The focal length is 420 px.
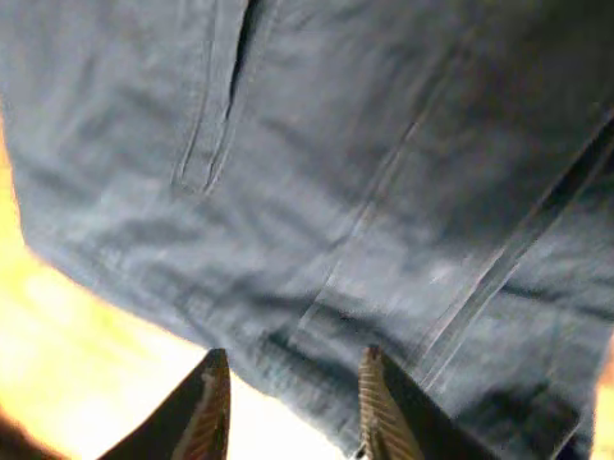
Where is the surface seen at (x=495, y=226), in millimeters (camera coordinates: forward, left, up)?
(142, -64, 1)

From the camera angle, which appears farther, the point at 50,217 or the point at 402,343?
the point at 50,217

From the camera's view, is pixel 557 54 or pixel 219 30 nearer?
pixel 557 54

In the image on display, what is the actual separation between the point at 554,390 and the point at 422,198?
0.273 feet

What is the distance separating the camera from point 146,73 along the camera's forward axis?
7.46 inches

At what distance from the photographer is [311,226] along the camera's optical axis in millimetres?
175

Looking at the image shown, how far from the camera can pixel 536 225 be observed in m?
0.137

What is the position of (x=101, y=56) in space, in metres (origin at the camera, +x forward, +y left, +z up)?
(0.196, 0.100, 0.084)

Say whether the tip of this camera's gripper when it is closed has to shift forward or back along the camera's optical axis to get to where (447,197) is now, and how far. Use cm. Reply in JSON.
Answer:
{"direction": "forward", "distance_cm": 5.2}

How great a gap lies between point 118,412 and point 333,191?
234 millimetres

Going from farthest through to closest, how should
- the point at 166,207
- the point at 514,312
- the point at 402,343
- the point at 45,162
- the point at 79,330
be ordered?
the point at 79,330 → the point at 45,162 → the point at 166,207 → the point at 402,343 → the point at 514,312

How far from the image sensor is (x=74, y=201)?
23.8 cm

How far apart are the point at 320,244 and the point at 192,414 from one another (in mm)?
117

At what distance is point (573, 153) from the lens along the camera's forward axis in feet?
0.418

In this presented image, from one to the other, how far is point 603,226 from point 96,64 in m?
0.222

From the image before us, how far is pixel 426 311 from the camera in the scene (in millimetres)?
162

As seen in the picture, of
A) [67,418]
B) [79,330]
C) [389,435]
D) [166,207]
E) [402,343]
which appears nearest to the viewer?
[389,435]

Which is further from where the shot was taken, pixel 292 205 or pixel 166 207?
pixel 166 207

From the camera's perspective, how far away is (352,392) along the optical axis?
188mm

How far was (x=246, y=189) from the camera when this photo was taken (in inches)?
7.28

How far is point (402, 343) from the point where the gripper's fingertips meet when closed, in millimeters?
87

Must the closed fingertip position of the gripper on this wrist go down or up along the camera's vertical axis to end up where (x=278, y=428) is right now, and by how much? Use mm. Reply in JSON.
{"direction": "down", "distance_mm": 71}

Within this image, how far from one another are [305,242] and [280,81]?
0.066 meters

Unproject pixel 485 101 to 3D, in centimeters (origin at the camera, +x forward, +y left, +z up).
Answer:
(13.3, -5.7, 4.1)

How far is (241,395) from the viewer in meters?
0.225

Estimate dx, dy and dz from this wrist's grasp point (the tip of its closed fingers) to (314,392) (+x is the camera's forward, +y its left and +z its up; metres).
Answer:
(0.100, -0.007, -0.042)

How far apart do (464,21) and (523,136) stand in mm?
40
